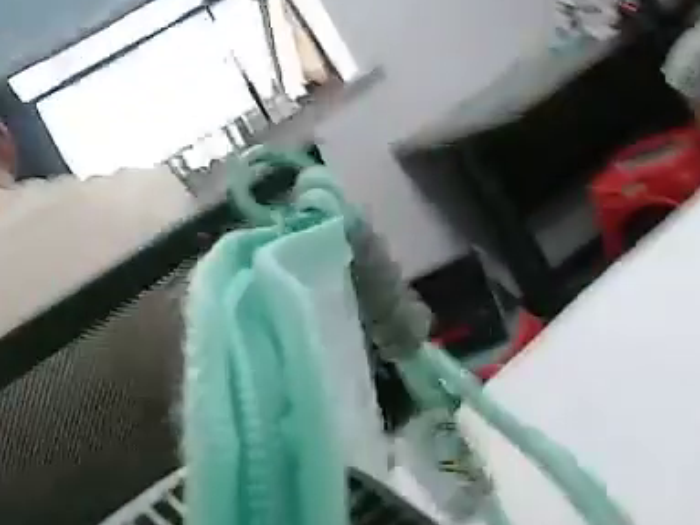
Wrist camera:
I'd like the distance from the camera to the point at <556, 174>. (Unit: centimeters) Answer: roughly 233 cm
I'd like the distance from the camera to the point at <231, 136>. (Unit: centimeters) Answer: roughly 218 cm
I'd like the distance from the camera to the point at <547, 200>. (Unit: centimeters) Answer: roughly 233 cm
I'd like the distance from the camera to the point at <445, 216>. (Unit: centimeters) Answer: roughly 235 cm
